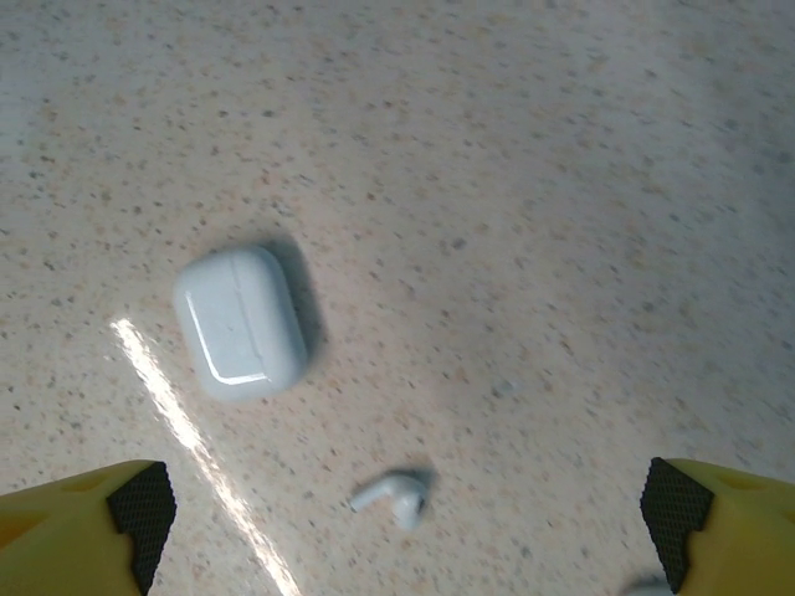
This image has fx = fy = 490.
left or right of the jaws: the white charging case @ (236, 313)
left
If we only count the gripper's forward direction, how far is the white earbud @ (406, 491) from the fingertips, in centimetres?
7.5 cm
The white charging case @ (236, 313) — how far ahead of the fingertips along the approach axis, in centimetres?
9.4 cm
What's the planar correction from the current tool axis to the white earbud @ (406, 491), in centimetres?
right: 0.1 cm, down: 8.3 cm
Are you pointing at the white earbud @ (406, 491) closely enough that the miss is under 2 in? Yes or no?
no
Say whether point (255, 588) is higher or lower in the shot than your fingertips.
lower
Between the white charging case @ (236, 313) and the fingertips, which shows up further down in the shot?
the fingertips
